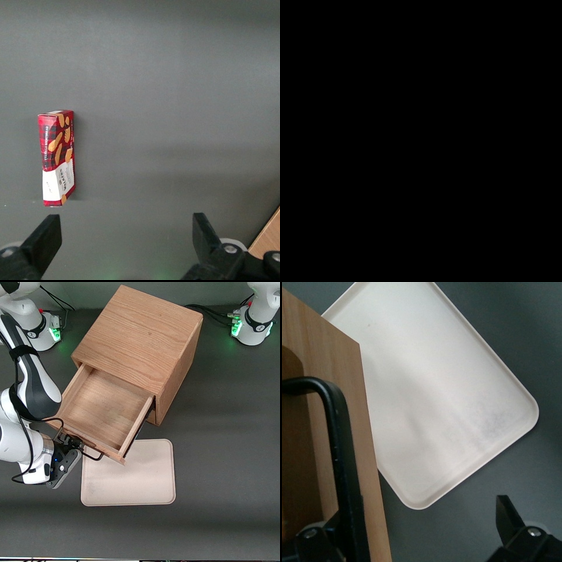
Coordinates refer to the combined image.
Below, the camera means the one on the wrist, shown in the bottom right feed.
- how to center the jaws on the black metal bar handle near 340,457? left or right, up or down, how much
- Left 0.041 meters and up 0.040 meters
